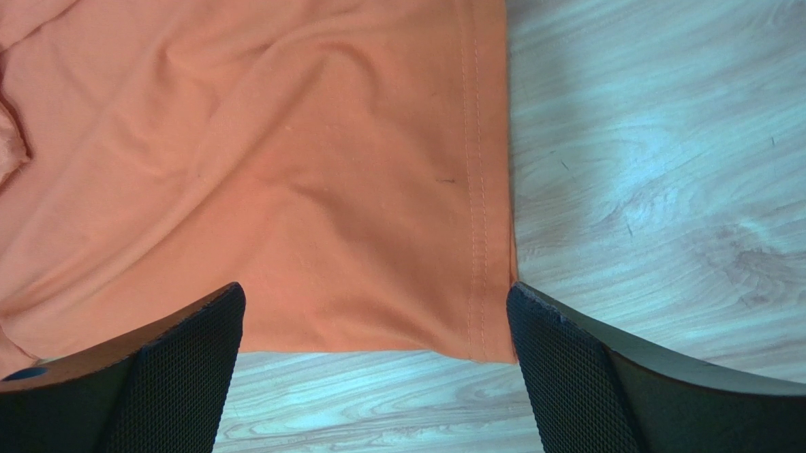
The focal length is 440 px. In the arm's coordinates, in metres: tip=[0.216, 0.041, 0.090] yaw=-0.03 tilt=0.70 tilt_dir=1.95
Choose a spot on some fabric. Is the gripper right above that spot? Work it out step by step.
Fabric: pixel (211, 139)
Going straight down, the gripper lands at: (429, 232)
Gap right in the picture ≈ -0.127 m
Gap up in the picture ≈ 0.046 m
Picture right, in the arm's axes = (cos(yaw), sin(yaw)) = (cos(-0.03), sin(-0.03)) = (1.000, -0.030)
Picture up, in the arm's axes = (-sin(yaw), cos(yaw)) = (0.030, 1.000)
Move = gap right × picture right + gap up × picture up = -0.127 × (1.000, -0.030) + 0.046 × (0.030, 1.000) = (-0.126, 0.050) m
New position = tip + move = (0.216, 0.041) + (-0.126, 0.050) = (0.090, 0.091) m
Distance to move = √((-0.126)² + 0.050²) = 0.136 m
Lined up (within 0.02 m)? 0.136 ≥ 0.02, so no
